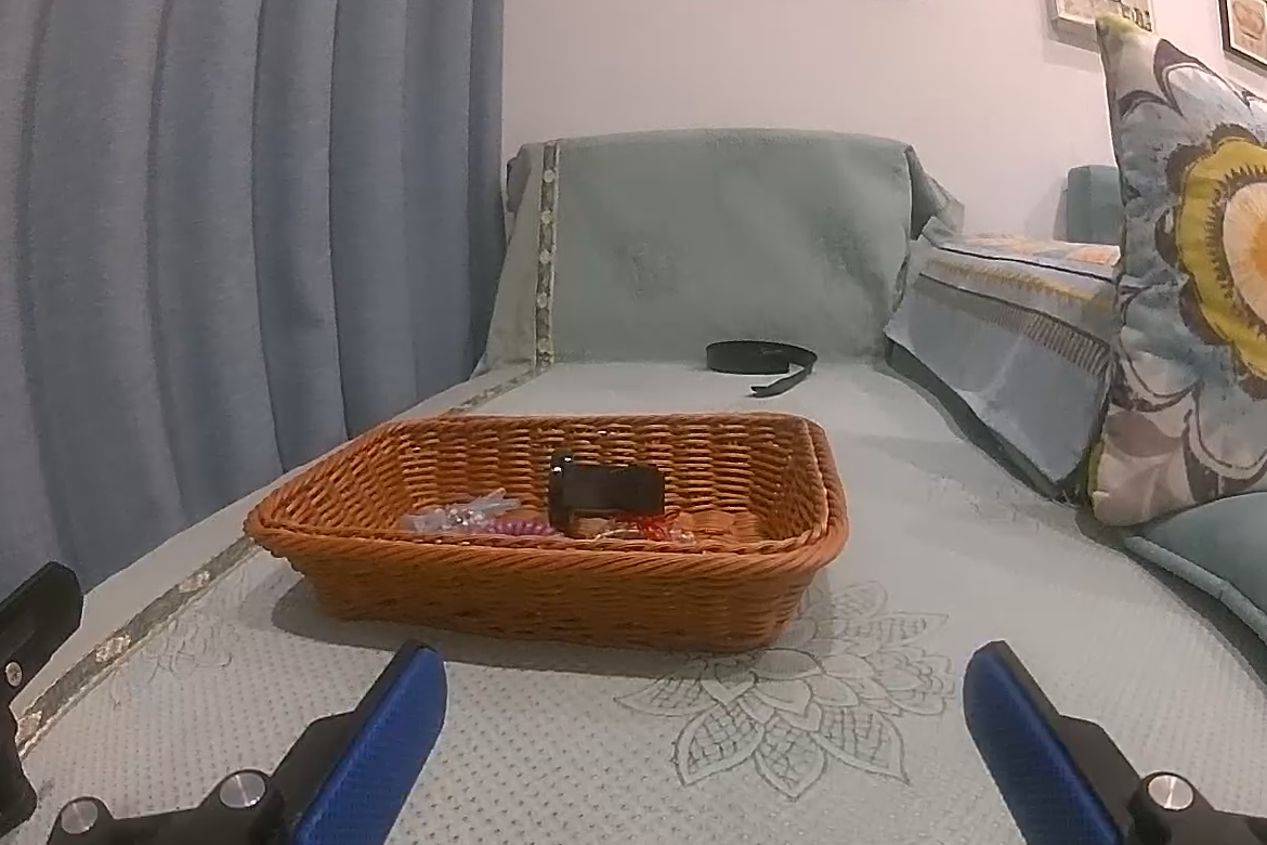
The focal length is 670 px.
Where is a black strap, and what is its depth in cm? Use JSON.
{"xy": [740, 358], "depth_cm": 109.9}
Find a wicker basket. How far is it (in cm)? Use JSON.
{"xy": [733, 588], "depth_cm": 26.0}
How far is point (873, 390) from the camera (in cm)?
90.9
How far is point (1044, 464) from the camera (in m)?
0.531
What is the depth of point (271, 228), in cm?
66.5
